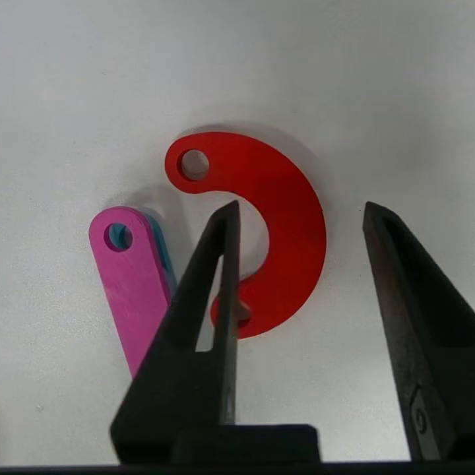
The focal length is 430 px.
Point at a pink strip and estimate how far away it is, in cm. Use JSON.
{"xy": [131, 266], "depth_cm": 13.5}
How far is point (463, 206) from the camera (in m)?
0.134
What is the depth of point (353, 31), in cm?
12.6
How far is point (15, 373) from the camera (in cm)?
16.1
